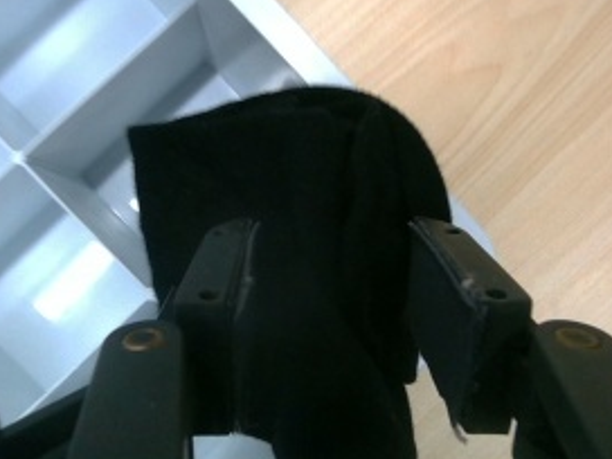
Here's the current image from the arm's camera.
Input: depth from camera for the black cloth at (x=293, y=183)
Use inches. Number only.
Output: 4.4
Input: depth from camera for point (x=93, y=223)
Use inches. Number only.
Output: 6.2
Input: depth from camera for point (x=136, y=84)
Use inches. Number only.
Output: 6.7
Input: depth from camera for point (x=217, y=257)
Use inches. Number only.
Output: 3.4
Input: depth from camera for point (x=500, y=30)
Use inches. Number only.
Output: 8.9
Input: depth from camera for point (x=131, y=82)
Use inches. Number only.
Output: 6.5
